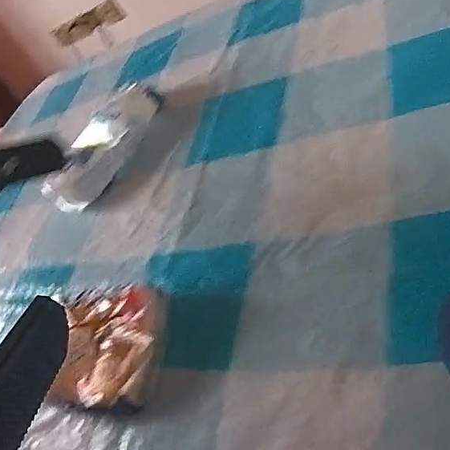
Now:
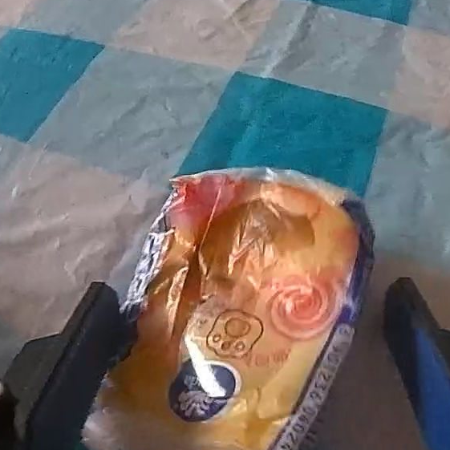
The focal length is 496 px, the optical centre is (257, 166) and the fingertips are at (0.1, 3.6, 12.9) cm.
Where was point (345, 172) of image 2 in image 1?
[224, 310]
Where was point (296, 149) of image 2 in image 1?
[191, 304]
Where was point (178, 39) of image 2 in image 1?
[117, 242]
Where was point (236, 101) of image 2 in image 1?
[152, 281]
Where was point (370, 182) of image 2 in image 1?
[241, 313]
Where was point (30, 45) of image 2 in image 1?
[35, 280]
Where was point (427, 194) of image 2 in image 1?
[285, 307]
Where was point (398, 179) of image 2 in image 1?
[263, 302]
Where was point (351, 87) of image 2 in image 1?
[229, 233]
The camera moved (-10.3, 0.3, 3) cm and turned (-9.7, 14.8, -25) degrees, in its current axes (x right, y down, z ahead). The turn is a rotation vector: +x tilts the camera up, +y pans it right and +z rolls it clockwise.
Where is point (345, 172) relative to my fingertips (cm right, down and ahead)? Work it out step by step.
Same point in image 1: (224, 310)
Lens distortion: small
Corrected for the turn = (224, 310) rotated by (9.7, -14.8, 25) degrees = (54, 175)
Disparity in x = 54 - 345 = -291 px
Pixels from centre = 54 - 257 = -203 px
Depth = (focal length × move right - pixels from centre × move ahead) / disparity = (496 × (-10.3) - (-203) × 3) / (-291) = (-5108.8 - (-609)) / (-291) = -4499.8 / (-291) = 15.5 cm
Right of the camera = (x - centre x) × depth / focal length = (345 - 257) × 15.5 / 496 = 2.8 cm
Down from the camera = (y - centre y) × depth / focal length = (172 - 166) × 15.5 / 496 = 0.2 cm
Offset = (right, down, depth) - fingertips = (2.8, 0.2, 15.5) - (0.1, 3.6, 12.9) = (2.7, -3.4, 2.6) cm
Is that point where the fingertips would close? no
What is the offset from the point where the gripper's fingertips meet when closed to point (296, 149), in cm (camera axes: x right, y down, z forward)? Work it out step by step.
Same point in image 1: (191, 304)
Lens distortion: small
Corrected for the turn = (191, 304) rotated by (9.7, -14.8, 25) degrees = (22, 155)
Disparity in x = 22 - 296 = -274 px
Pixels from centre = 22 - 257 = -235 px
Depth = (focal length × move right - pixels from centre × move ahead) / disparity = (496 × (-10.3) - (-235) × 3) / (-274) = (-5108.8 - (-705)) / (-274) = -4403.8 / (-274) = 16.1 cm
Right of the camera = (x - centre x) × depth / focal length = (296 - 257) × 16.1 / 496 = 1.3 cm
Down from the camera = (y - centre y) × depth / focal length = (149 - 166) × 16.1 / 496 = -0.6 cm
Offset = (right, down, depth) - fingertips = (1.3, -0.6, 16.1) - (0.1, 3.6, 12.9) = (1.2, -4.2, 3.2) cm
Is that point where the fingertips would close? no
